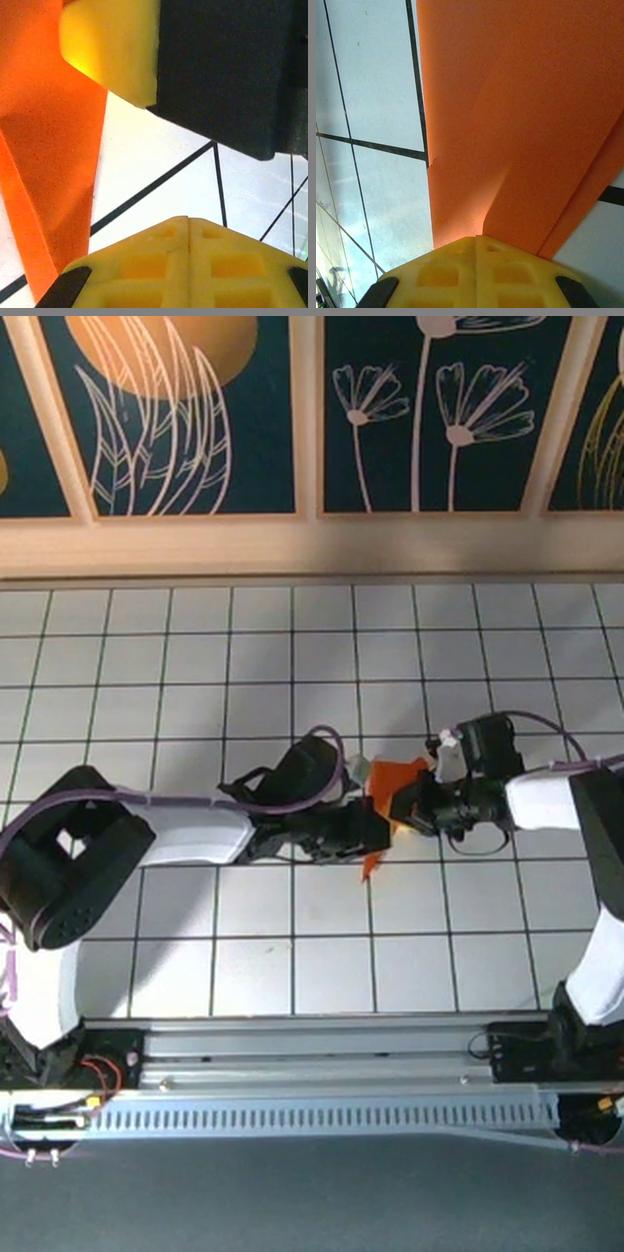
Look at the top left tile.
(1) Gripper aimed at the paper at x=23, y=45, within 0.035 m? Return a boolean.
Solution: false
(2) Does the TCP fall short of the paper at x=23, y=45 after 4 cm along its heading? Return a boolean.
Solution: false
